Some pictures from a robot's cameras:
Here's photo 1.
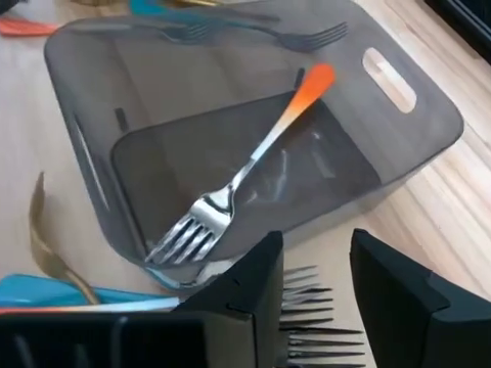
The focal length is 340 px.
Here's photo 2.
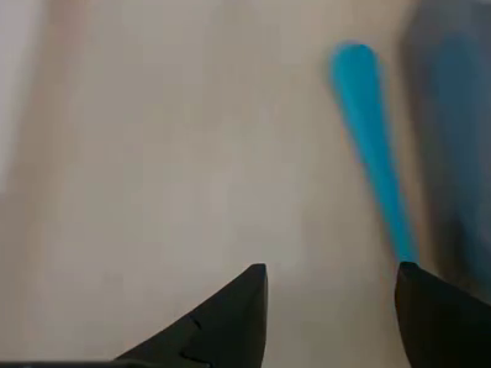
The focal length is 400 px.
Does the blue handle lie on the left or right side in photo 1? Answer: Left.
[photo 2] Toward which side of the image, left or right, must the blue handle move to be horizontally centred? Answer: Left.
